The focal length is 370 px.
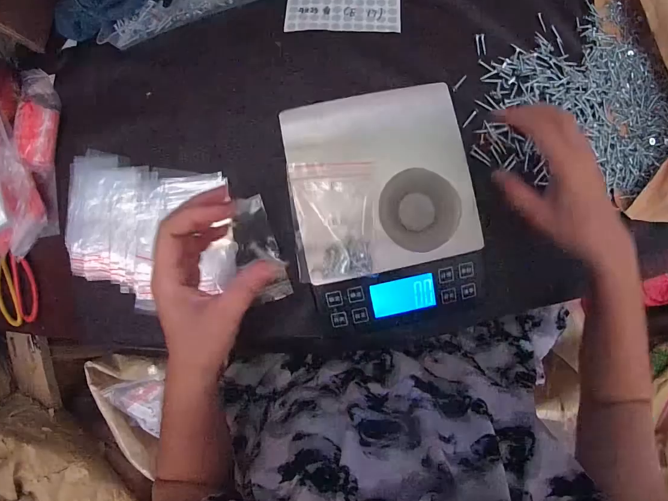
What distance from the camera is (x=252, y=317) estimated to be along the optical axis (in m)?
0.429

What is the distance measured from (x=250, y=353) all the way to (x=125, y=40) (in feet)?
1.359

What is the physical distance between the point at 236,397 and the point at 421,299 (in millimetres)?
275

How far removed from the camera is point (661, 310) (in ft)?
2.117

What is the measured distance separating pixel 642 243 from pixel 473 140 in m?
0.247

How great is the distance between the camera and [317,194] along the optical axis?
303 mm

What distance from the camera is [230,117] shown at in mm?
352

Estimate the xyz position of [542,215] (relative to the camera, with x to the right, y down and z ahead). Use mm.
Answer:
(157, -24, 248)

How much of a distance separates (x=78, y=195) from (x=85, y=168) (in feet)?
0.109

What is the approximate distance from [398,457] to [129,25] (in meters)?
0.528

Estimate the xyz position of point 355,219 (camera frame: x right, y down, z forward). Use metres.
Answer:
(0.018, -0.026, 0.311)

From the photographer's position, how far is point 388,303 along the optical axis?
344 millimetres

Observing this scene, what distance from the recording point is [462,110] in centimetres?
33.7

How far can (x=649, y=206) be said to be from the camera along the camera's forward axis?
29.9 cm

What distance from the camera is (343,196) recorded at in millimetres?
306

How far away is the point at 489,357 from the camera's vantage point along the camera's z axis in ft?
1.304

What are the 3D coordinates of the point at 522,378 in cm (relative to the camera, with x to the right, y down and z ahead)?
(20.5, 14.9, 35.6)
